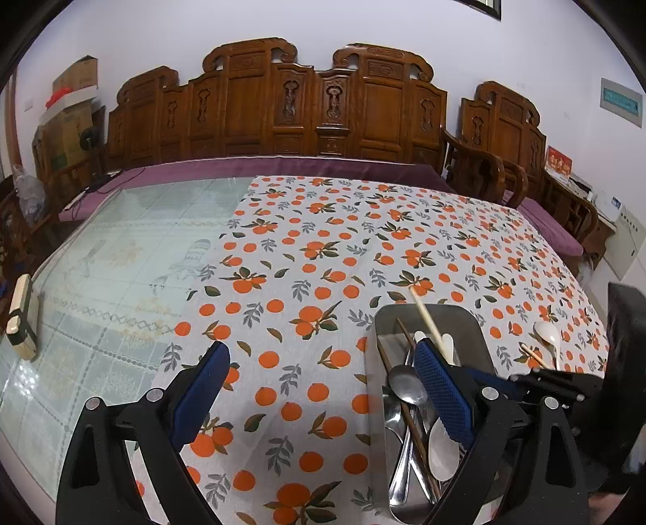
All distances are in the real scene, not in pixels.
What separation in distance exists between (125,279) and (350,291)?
0.370 meters

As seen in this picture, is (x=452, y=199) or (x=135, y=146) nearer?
(x=452, y=199)

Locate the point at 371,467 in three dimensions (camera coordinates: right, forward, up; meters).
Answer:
(0.044, 0.168, -0.170)

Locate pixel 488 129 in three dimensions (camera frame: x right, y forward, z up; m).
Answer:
(0.950, 1.000, 0.828)

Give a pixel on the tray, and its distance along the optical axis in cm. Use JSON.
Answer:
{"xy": [468, 319], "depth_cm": 23.9}

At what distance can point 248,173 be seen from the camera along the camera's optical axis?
0.922 metres

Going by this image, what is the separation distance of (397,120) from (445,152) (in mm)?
299

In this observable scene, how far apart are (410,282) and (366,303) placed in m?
0.084

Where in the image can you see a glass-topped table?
(121,250)

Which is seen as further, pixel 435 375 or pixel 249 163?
pixel 249 163

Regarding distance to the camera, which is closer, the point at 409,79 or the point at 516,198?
the point at 516,198

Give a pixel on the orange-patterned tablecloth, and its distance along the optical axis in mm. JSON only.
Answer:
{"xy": [323, 242], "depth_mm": 406}

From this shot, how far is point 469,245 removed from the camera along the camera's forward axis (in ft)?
1.433

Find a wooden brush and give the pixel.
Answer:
[22, 319]

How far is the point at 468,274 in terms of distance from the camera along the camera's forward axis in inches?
14.55

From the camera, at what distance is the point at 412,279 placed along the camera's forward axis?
35.3cm

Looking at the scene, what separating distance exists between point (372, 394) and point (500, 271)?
35.6cm

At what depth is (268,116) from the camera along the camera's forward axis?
1.055 meters

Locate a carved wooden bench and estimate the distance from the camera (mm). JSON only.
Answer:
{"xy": [283, 105], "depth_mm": 1028}

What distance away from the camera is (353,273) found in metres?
0.354

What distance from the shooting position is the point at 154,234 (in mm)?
417

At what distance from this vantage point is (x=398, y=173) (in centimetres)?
99.5
